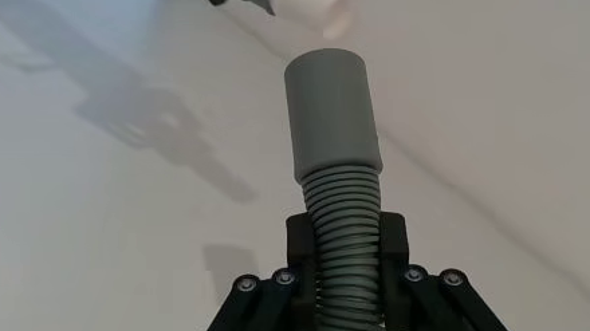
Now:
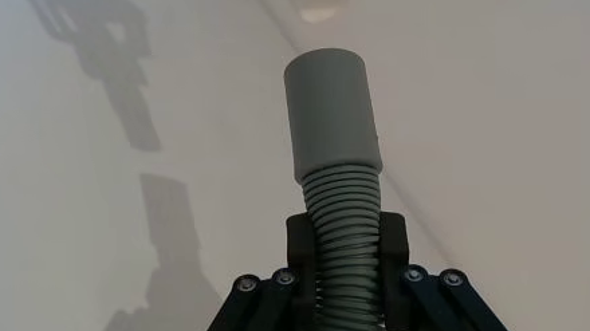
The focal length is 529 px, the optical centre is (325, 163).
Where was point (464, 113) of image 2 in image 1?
[503, 121]
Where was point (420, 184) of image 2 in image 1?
[482, 203]
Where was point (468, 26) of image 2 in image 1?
[479, 36]
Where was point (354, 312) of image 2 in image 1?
moved
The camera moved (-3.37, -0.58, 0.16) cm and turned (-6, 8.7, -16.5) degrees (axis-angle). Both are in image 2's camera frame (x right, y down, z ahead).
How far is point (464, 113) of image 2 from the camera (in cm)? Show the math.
In image 1: (503, 121)
Lens distortion: small
Corrected for the turn = (503, 121) rotated by (6, -8.7, 16.5) degrees = (432, 108)
Disparity in x = 432 − 464 = -32 px
Pixels from centre = 432 − 325 = 107 px
Depth = (focal length × move right − pixels from centre × move ahead) ÷ disparity = (529 × (-3.37) − 107 × 0.16) ÷ (-32) = (-1782.73 − 17.12) ÷ (-32) = -1799.85 ÷ (-32) = 56.2 cm
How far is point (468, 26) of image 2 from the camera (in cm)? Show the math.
In image 1: (479, 36)
Lens distortion: small
Corrected for the turn = (479, 36) rotated by (6, -8.7, 16.5) degrees = (436, 20)
Disparity in x = 436 − 468 = -32 px
Pixels from centre = 436 − 325 = 111 px
Depth = (focal length × move right − pixels from centre × move ahead) ÷ disparity = (529 × (-3.37) − 111 × 0.16) ÷ (-32) = (-1782.73 − 17.76) ÷ (-32) = -1800.49 ÷ (-32) = 56.3 cm
